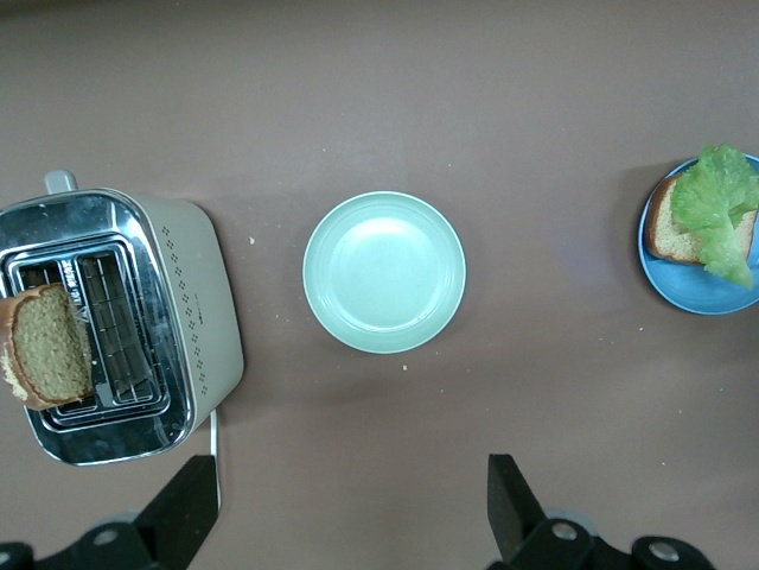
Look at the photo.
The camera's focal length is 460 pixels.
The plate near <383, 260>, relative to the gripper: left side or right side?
Right

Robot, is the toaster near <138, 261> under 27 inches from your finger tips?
Yes

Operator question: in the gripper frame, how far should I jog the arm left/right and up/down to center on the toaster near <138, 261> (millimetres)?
205 millimetres left, 66 millimetres up

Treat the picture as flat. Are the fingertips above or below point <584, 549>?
Above

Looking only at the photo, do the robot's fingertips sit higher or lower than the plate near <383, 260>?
Lower

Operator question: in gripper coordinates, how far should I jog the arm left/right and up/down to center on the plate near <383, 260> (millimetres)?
10 millimetres right, 62 millimetres up

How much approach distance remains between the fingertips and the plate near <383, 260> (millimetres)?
421 millimetres

